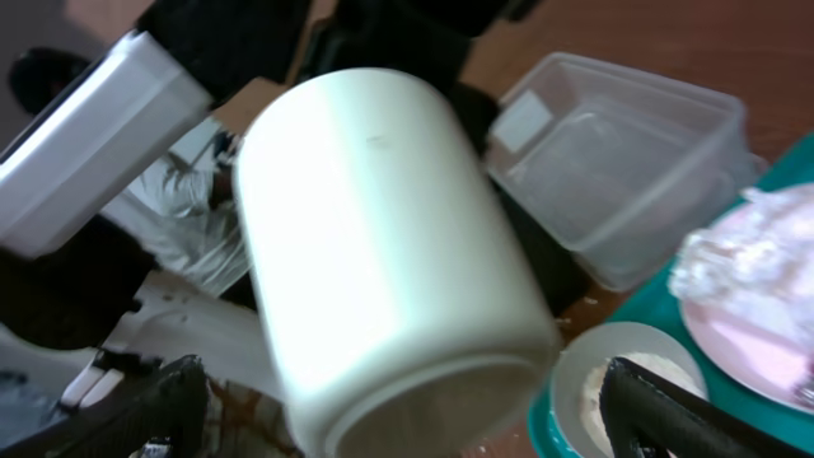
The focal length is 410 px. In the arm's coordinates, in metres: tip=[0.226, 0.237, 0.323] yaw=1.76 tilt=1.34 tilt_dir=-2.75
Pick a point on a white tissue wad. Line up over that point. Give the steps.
White tissue wad: pixel (745, 256)
Spot straight below the gripper: below the picture
Error right in the picture ≈ 0.111 m
Error up in the picture ≈ 0.201 m
Picture right, in the arm's axes = (cos(yaw), sin(yaw)) = (cos(1.76), sin(1.76)) = (-0.188, 0.982)
Picture up, in the arm's axes = (-sin(yaw), cos(yaw)) = (-0.982, -0.188)
Move = error right × picture right + error up × picture up = 0.111 × (-0.188, 0.982) + 0.201 × (-0.982, -0.188) = (-0.218, 0.071) m
Target = tip + move = (0.226, 0.237) + (-0.218, 0.071) = (0.008, 0.308) m
Length of the move = √((-0.218)² + 0.071²) = 0.229 m
Lined up already (within 0.02 m)? 0.229 ≥ 0.02, so no
